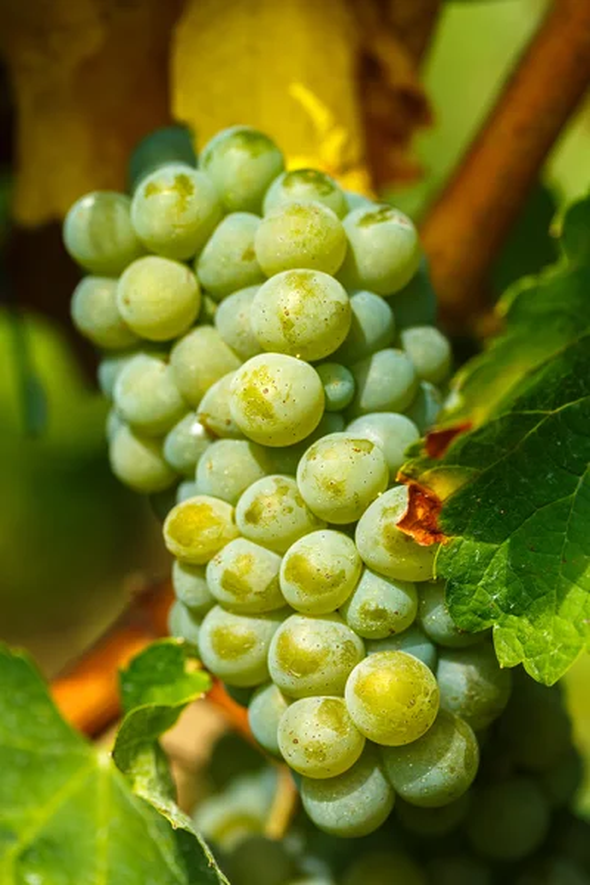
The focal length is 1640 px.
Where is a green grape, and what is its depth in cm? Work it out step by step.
Location: (393, 540)
Opposite edges: (373, 502), (413, 580)
Size in the image = √((413 - 373)² + (580 - 502)²) = 88 px
Physical size ≈ 1.4 cm
Distance = focal length · physical size / size in the image = 1640 · 1.4 / 88 = 26.1 cm
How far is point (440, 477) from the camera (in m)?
0.27
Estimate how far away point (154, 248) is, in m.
0.30
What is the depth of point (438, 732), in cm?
26.3
